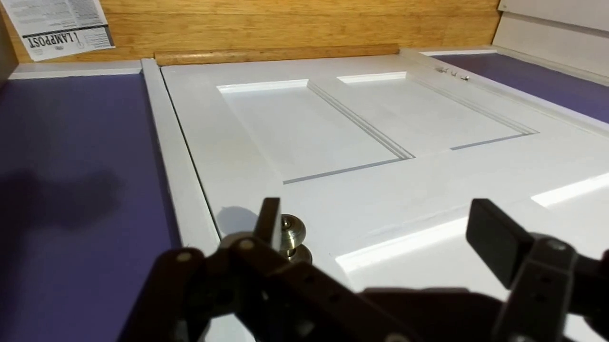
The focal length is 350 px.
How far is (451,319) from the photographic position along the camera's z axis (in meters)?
0.086

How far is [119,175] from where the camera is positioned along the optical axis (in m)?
0.581

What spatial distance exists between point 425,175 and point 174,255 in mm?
584

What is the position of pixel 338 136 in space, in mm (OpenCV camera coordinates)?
(71, -80, 777)

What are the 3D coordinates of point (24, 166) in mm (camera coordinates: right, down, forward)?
(-470, -8, 581)

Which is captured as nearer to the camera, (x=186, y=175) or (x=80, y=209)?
(x=80, y=209)

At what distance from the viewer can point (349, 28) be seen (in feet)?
4.298

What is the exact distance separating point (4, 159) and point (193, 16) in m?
0.681

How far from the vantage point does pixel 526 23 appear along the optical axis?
1.474m

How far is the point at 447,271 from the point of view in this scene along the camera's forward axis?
462mm

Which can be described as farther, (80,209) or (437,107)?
(437,107)

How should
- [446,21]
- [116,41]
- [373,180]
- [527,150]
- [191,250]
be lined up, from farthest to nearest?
[446,21]
[116,41]
[527,150]
[373,180]
[191,250]

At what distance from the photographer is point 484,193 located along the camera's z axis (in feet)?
1.940

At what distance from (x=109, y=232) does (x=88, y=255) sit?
1.65 inches

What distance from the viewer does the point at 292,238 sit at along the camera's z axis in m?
0.400

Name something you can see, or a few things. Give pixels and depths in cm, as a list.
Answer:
- knob (293, 232): 40.2 cm

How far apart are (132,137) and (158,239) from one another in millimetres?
316

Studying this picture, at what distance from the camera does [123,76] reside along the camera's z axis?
3.252 ft
